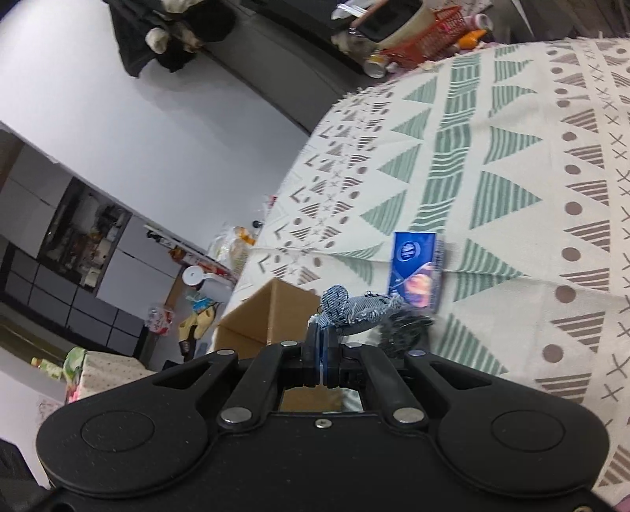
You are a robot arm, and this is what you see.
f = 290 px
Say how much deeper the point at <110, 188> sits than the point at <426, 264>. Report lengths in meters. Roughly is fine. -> 0.84m
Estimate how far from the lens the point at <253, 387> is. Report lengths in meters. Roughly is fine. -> 0.07m
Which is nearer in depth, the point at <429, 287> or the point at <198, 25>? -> the point at <429, 287>
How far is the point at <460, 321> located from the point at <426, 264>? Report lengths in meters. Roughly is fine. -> 0.06m
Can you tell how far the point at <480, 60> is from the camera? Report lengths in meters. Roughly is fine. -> 0.35m
